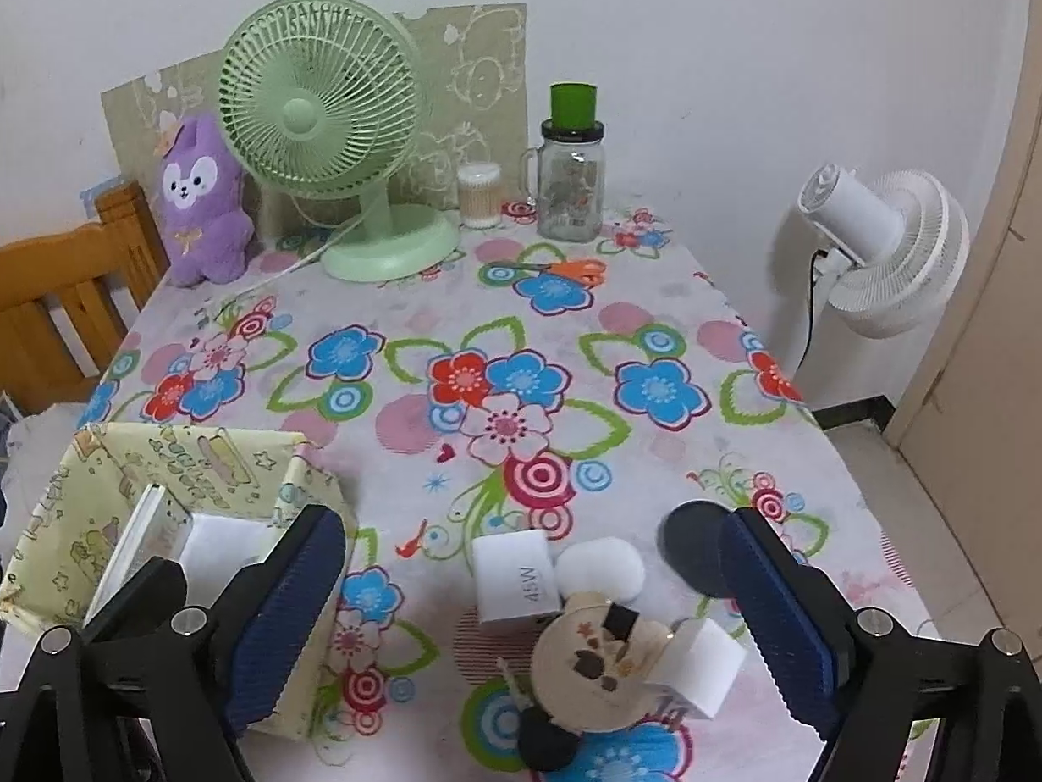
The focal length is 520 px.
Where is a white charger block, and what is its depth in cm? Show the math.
Location: (518, 579)
Edges: (474, 583), (554, 573)
Size in pixels = sqrt((554 - 474)^2 + (583 - 573)^2) = 81 px
Physical size ≈ 4.6 cm
Distance = focal length * physical size / size in pixels = 520 * 4.6 / 81 = 29.5 cm
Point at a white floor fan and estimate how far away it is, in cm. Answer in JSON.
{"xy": [882, 249], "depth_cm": 63.7}
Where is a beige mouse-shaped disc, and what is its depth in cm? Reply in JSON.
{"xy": [603, 664], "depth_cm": 24.7}
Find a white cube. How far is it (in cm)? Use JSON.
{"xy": [708, 664], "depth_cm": 23.1}
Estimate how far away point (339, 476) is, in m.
0.367
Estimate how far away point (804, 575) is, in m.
0.082
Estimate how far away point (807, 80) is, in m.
0.644
